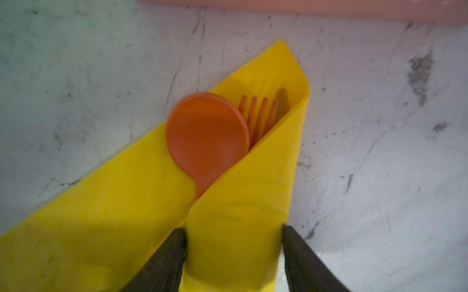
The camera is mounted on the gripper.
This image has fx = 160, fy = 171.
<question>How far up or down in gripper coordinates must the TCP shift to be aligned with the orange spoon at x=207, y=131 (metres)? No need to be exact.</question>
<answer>The gripper should go 0.06 m up.</answer>
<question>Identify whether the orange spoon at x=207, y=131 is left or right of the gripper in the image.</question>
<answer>I'd say left.</answer>
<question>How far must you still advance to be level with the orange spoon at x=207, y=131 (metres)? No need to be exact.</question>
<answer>Roughly 0.01 m ahead of the tips.</answer>
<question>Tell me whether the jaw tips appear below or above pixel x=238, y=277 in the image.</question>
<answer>In the image, the jaw tips are above pixel x=238, y=277.</answer>
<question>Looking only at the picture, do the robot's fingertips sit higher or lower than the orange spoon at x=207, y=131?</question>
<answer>The robot's fingertips are lower in the picture.</answer>
